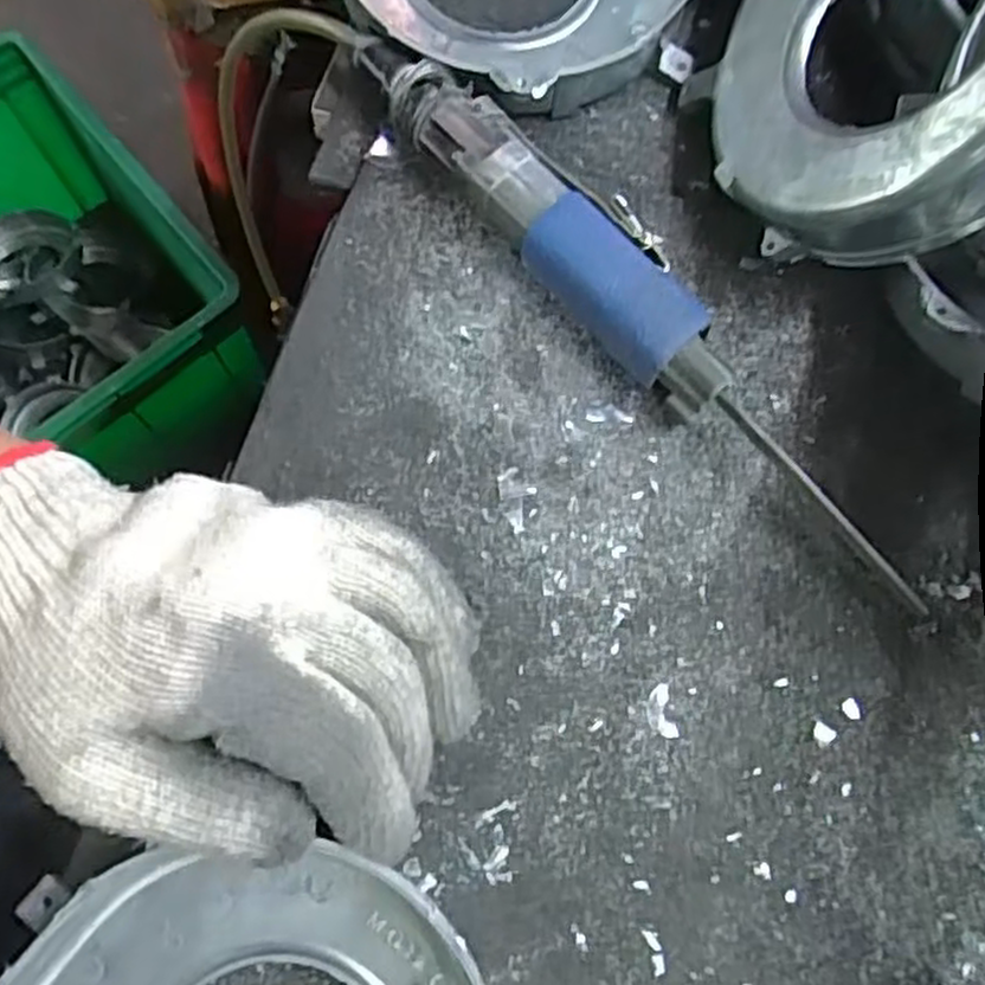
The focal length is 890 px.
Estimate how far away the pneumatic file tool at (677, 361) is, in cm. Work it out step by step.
Edges: (378, 40), (926, 613)
True size parallel to the image plane ≈ 29.6 cm
Apparent size = sqrt((926 - 378)^2 + (613 - 40)^2) = 793 px
Distance from the camera = focal length * true size / apparent size = 890 * 29.6 / 793 = 33.2 cm
